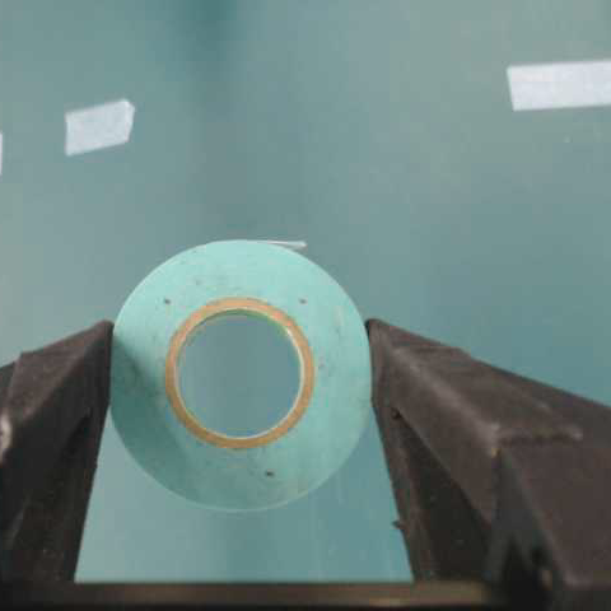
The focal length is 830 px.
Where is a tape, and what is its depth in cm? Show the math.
Location: (270, 467)
Endpoints: (240, 241), (240, 509)
Apparent size = 509 - 241 = 268 px
Real size ≈ 5.3 cm
Depth = focal length * real size / apparent size = 830 * 5.3 / 268 = 16.4 cm
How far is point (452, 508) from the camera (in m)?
0.12
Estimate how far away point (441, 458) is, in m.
0.11
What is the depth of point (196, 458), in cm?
16.0
